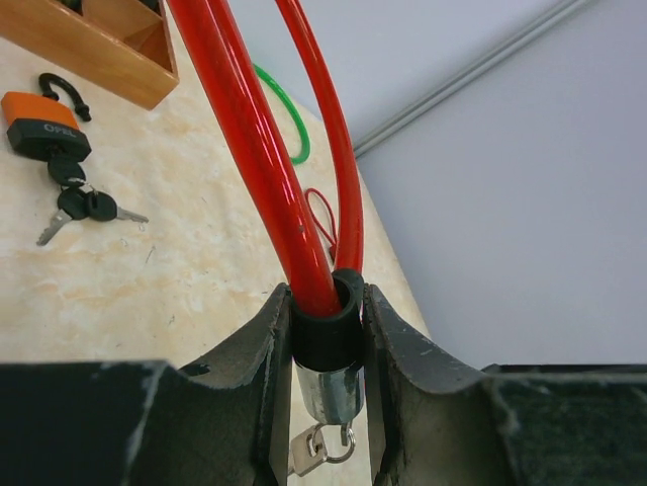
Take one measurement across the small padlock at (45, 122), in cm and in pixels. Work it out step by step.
True size ~ 4.5 cm
Edges: (45, 97), (45, 160)
Apparent size = 160 - 97 = 63 px
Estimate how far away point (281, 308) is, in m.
0.117
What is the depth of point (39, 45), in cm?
30.7
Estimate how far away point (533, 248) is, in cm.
74.6
